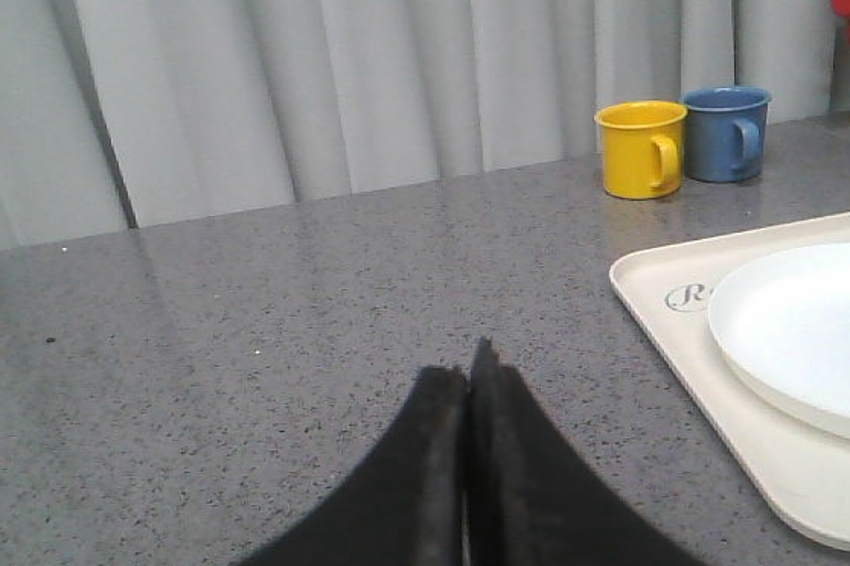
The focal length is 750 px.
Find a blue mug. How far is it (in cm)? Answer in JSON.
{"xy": [725, 117], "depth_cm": 62.7}
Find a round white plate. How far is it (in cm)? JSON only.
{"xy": [838, 330], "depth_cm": 42.1}
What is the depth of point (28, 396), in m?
0.48
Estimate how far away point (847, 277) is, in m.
0.46
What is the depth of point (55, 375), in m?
0.50
